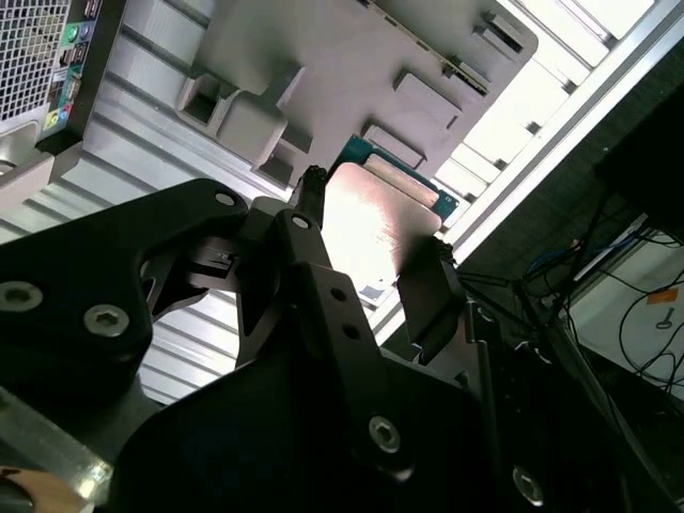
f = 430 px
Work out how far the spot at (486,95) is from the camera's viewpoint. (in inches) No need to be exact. 13in
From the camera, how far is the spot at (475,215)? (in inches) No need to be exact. 16in
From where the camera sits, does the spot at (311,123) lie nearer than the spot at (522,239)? yes
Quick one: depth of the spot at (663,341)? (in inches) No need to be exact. 55in
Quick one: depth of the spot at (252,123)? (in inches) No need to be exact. 9in
